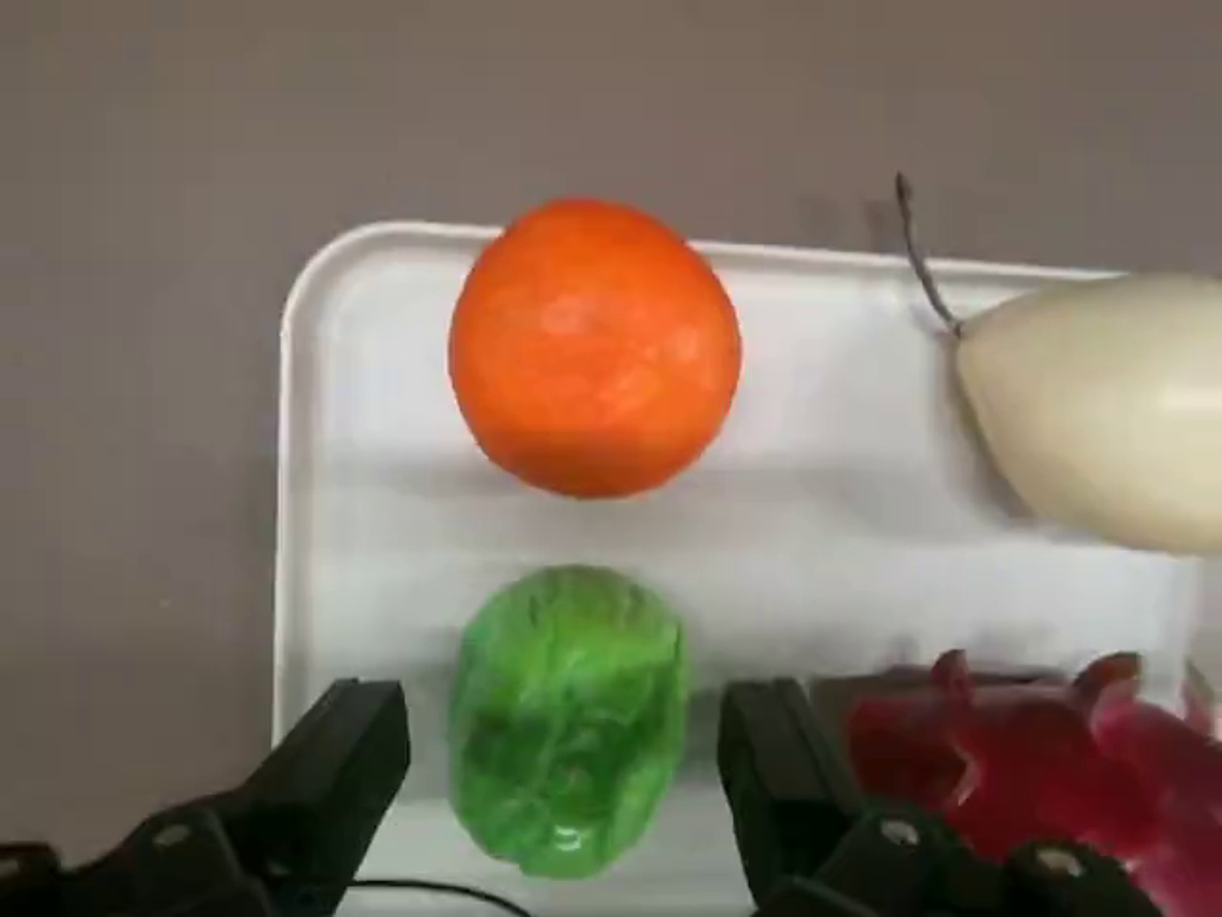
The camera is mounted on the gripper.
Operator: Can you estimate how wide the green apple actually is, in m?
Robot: 0.060 metres
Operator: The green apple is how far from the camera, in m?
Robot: 0.167 metres
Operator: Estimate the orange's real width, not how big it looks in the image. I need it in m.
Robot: 0.068 metres
